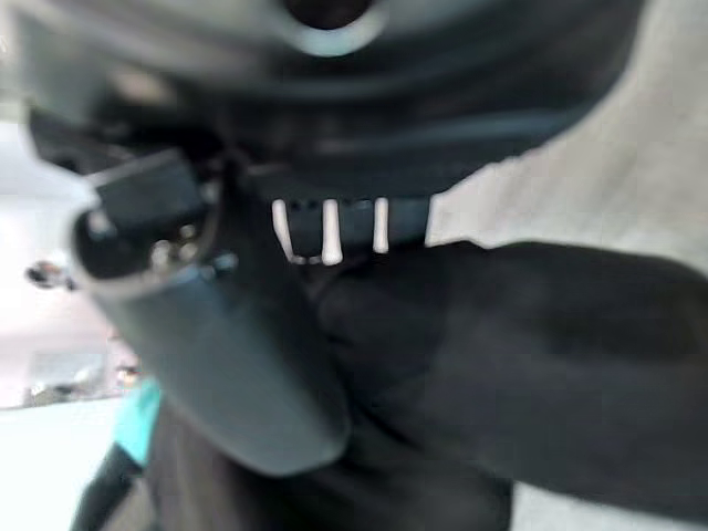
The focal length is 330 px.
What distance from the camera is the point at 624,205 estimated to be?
554 millimetres

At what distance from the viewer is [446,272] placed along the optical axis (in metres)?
0.110

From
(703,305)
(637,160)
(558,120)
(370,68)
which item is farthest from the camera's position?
(637,160)

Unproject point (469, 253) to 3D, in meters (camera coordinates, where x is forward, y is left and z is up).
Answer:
(0.125, -0.043, 0.009)

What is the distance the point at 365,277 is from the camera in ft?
0.370

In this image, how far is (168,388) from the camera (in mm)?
64

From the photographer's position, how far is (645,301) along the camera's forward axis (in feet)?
0.318

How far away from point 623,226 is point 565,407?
24.39 inches

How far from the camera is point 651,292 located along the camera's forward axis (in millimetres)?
99

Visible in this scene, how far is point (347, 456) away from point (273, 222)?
0.228 ft

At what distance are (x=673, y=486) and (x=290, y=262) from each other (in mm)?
115

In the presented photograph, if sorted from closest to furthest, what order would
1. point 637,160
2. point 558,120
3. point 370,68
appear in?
point 370,68 < point 558,120 < point 637,160

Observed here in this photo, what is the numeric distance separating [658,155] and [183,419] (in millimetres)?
700

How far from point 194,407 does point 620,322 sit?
0.364 ft

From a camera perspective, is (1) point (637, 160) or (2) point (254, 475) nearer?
(2) point (254, 475)

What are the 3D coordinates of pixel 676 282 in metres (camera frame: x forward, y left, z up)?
(0.103, -0.100, -0.002)

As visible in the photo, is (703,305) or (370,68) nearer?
(370,68)

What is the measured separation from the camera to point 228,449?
0.247 feet

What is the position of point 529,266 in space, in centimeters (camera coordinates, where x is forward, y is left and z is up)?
(10.6, -5.6, 0.3)

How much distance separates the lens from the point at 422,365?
89 mm

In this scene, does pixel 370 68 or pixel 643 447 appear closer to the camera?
pixel 370 68

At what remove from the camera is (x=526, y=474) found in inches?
3.63

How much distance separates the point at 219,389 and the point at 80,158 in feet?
0.156
